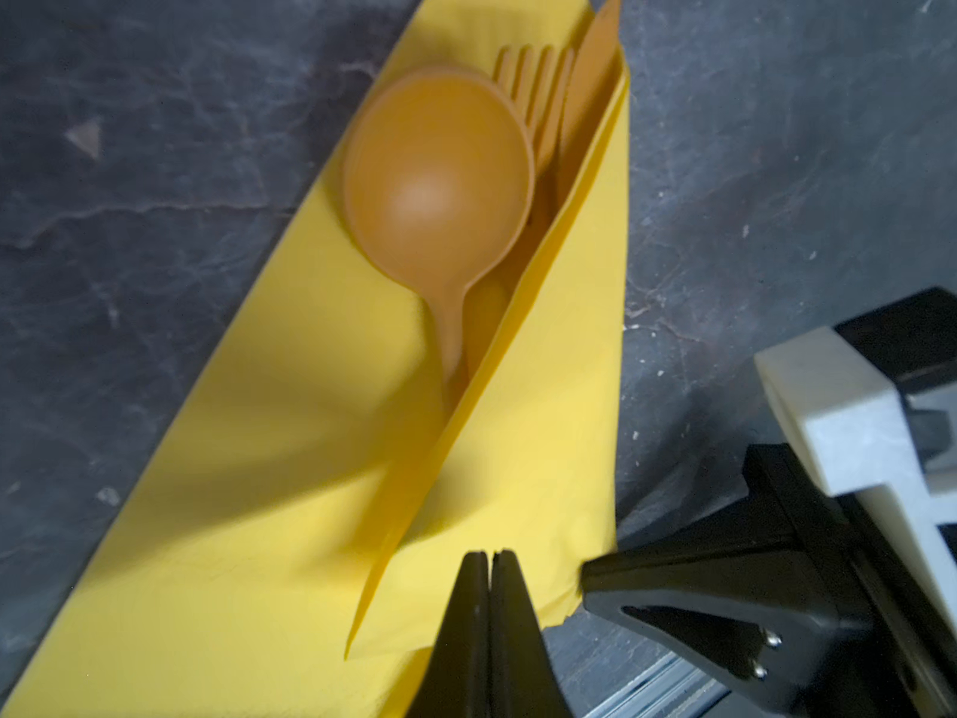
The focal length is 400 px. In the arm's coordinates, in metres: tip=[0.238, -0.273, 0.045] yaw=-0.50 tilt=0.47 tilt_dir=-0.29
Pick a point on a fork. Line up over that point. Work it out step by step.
Fork: pixel (534, 83)
Going straight down, the gripper lands at: (445, 508)
Error right in the picture ≈ 0.028 m
Error up in the picture ≈ 0.101 m
Picture right, in the arm's axes = (cos(yaw), sin(yaw)) = (cos(-0.50), sin(-0.50)) = (0.878, -0.479)
Picture up, in the arm's axes = (-sin(yaw), cos(yaw)) = (0.479, 0.878)
Move = error right * picture right + error up * picture up = 0.028 * (0.878, -0.479) + 0.101 * (0.479, 0.878) = (0.073, 0.075) m
New position = tip + move = (0.238, -0.273) + (0.073, 0.075) = (0.311, -0.198) m
Distance to move = sqrt(0.073^2 + 0.075^2) = 0.105 m
Lined up before the move (within 0.02 m)? 0.105 >= 0.02, so no
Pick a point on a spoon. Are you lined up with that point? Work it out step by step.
Spoon: pixel (438, 183)
Going straight down, the gripper lands at: (445, 508)
Error right in the picture ≈ 0.002 m
Error up in the picture ≈ 0.081 m
Picture right, in the arm's axes = (cos(yaw), sin(yaw)) = (cos(-0.50), sin(-0.50)) = (0.878, -0.479)
Picture up, in the arm's axes = (-sin(yaw), cos(yaw)) = (0.479, 0.878)
Move = error right * picture right + error up * picture up = 0.002 * (0.878, -0.479) + 0.081 * (0.479, 0.878) = (0.041, 0.070) m
New position = tip + move = (0.238, -0.273) + (0.041, 0.070) = (0.279, -0.203) m
Distance to move = sqrt(0.041^2 + 0.070^2) = 0.081 m
Lined up (within 0.02 m)? 0.081 >= 0.02, so no
